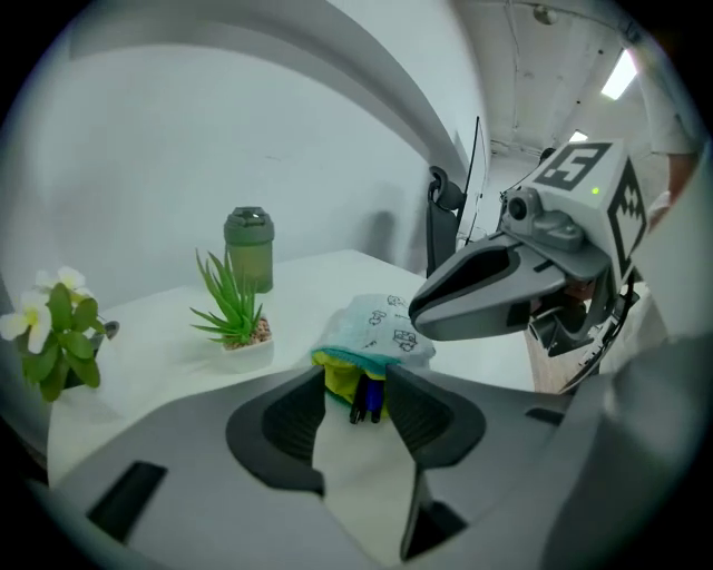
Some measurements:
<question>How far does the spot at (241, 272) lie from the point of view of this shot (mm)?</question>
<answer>260 millimetres</answer>
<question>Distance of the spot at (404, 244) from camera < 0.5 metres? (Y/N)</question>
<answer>N</answer>
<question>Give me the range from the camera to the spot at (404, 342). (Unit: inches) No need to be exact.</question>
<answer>6 inches</answer>
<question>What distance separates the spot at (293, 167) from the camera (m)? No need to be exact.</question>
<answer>0.43 metres</answer>
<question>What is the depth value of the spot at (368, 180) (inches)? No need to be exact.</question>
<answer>26 inches</answer>
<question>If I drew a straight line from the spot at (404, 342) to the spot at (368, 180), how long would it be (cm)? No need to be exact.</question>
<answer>73 centimetres</answer>
